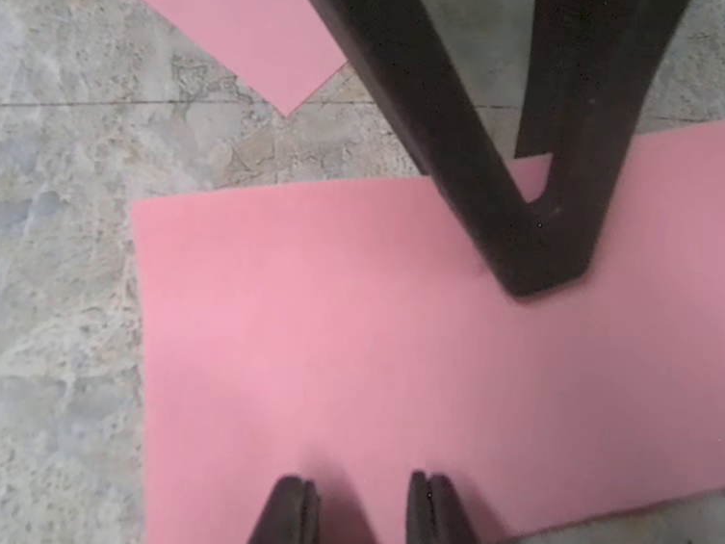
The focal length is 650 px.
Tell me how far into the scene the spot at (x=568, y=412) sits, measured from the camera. Close to 115 mm.
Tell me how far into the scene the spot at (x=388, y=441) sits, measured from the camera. Close to 110 mm.
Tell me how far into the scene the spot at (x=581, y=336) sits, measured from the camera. Close to 120 mm.
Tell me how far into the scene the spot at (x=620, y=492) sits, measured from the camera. Close to 112 mm.
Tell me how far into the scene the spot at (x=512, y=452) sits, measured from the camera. Close to 112 mm.
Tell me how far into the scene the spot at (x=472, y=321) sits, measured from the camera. Close to 118 mm.
